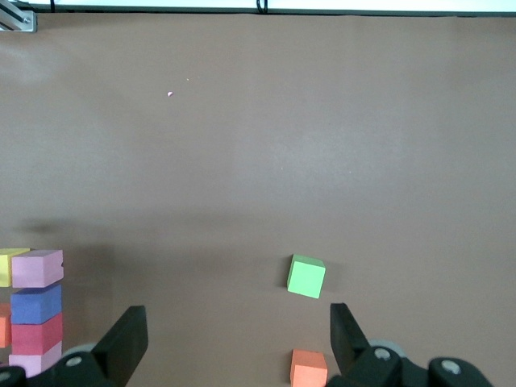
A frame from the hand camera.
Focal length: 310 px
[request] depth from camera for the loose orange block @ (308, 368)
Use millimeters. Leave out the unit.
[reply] 594
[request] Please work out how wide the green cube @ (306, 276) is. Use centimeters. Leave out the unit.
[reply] 6.7
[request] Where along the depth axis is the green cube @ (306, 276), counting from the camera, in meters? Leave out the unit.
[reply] 0.584
